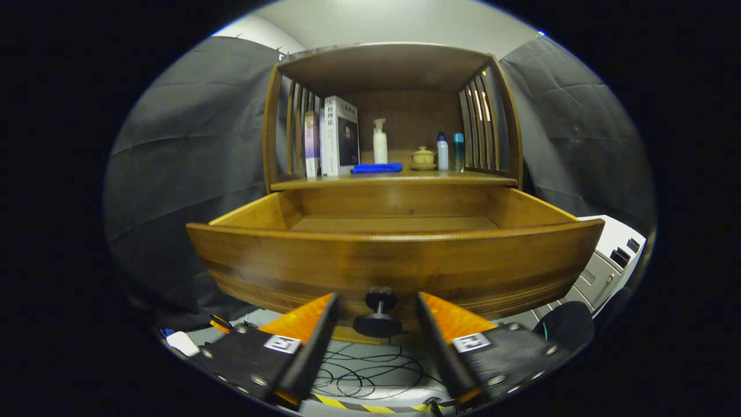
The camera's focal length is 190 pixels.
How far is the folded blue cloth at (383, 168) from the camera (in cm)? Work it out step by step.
Physical size: about 14.6 cm
Edges: (352, 169), (402, 168)
Size in the image = sqrt((402 - 352)^2 + (169 - 168)^2) = 50 px
Depth = focal length * physical size / size in the image = 190 * 14.6 / 50 = 55.5 cm
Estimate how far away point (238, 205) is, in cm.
79.1
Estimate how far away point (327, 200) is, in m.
0.464
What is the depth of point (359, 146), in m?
0.657
